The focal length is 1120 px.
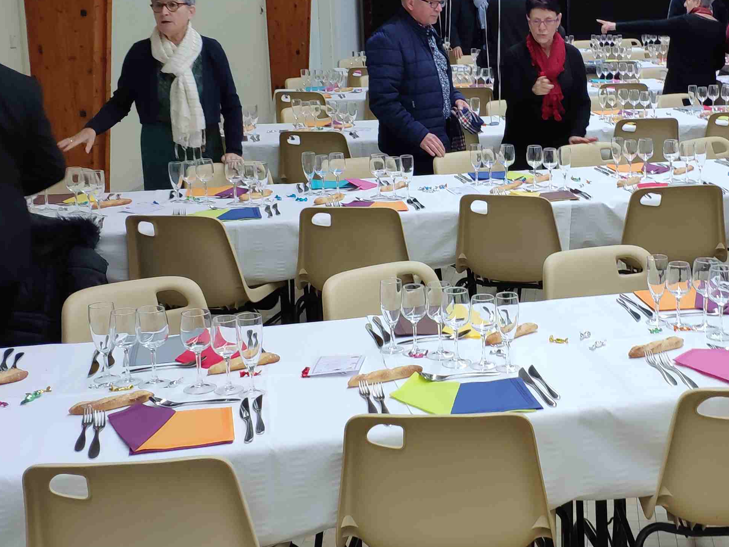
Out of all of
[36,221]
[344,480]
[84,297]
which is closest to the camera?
[344,480]

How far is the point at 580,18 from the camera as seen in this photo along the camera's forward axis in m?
17.5

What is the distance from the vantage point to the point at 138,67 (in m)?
5.38

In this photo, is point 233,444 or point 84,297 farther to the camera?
point 84,297

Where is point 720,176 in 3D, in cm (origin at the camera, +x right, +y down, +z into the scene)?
(168, -45, 509)

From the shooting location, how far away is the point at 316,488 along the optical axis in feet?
8.49

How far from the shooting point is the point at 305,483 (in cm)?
258

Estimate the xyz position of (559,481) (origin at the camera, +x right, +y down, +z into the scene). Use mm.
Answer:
(462, 490, 2643)

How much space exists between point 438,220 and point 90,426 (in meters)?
2.29

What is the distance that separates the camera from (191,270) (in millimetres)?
4532

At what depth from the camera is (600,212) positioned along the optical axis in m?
4.67

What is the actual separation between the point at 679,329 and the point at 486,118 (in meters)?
4.81

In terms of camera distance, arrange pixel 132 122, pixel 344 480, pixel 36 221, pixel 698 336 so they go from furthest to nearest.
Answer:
pixel 132 122 → pixel 36 221 → pixel 698 336 → pixel 344 480

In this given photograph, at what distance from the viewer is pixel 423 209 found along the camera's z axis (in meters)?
4.71

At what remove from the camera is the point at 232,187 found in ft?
17.0

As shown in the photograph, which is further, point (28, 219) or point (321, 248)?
point (321, 248)

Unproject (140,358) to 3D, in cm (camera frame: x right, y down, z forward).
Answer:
(-57, 22, 303)

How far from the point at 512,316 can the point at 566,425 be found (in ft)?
1.67

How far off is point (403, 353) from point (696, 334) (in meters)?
0.80

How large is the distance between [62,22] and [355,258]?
326cm

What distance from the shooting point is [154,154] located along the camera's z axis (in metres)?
5.63

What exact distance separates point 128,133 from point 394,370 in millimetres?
6531

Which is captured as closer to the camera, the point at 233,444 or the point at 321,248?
the point at 233,444
